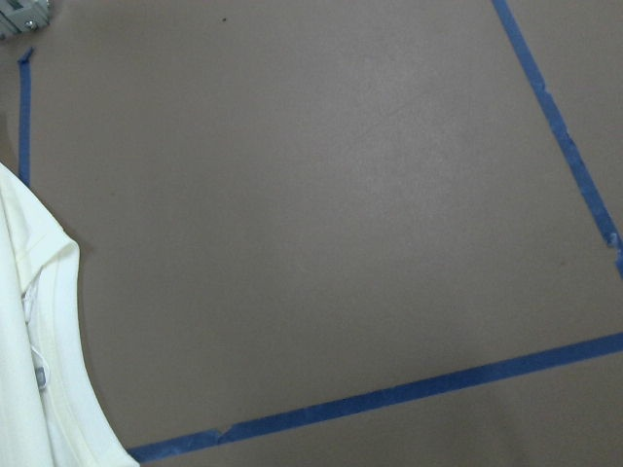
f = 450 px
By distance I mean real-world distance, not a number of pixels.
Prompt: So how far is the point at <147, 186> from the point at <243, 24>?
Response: 16.0 cm

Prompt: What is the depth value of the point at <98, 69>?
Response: 38.9 cm

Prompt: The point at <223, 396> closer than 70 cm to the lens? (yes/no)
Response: yes

